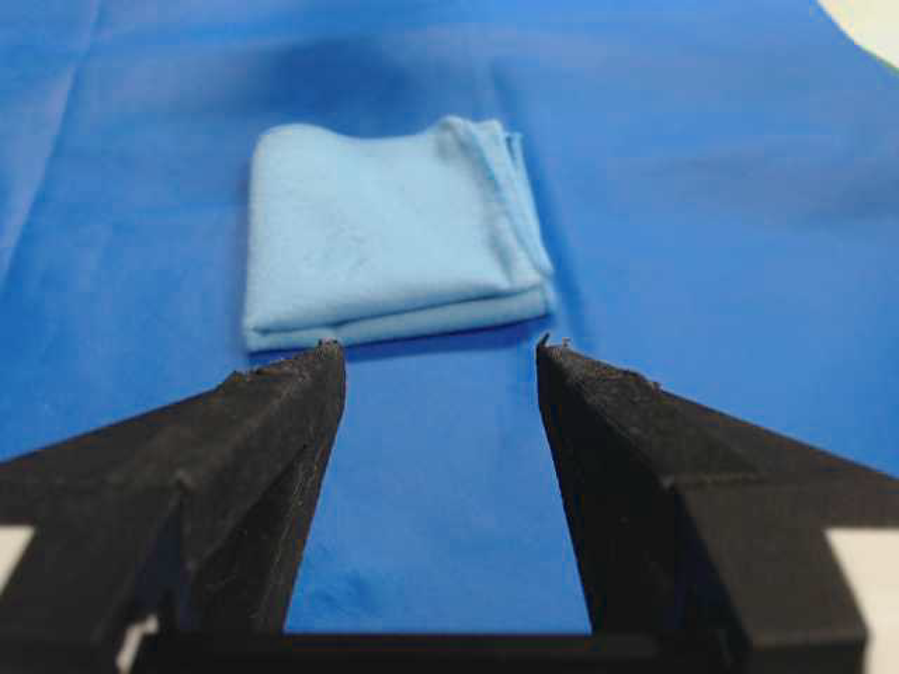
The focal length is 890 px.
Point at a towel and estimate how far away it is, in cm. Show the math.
Location: (386, 232)
Edges: (247, 240), (539, 221)
Apparent size = √((539 − 247)² + (240 − 221)²) = 293 px
True size ≈ 14.7 cm
Distance = focal length × true size ÷ apparent size = 890 × 14.7 ÷ 293 = 44.7 cm
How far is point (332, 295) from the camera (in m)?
0.413
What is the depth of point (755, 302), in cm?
42.2
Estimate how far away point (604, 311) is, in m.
0.423
